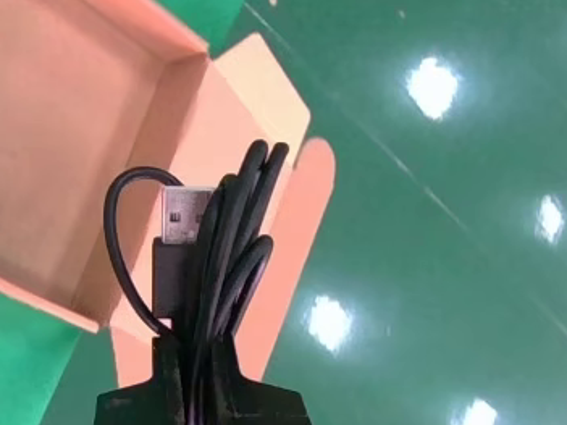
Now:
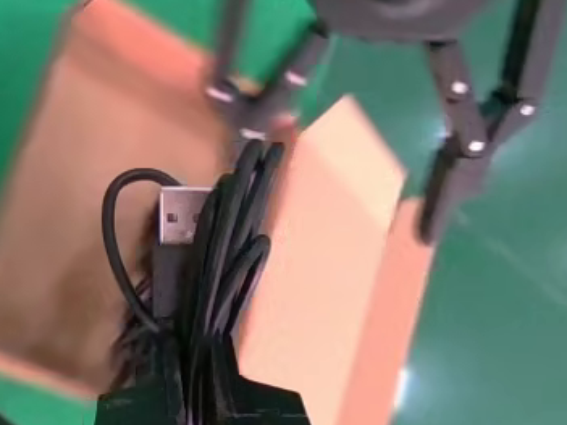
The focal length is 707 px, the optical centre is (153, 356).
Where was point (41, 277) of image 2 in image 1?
out of view
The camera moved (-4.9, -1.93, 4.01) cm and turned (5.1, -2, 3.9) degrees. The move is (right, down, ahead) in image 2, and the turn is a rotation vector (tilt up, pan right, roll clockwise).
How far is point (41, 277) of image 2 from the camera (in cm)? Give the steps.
Same point in image 1: out of view, so can't triangulate
Depth by eye: about 44.0 cm
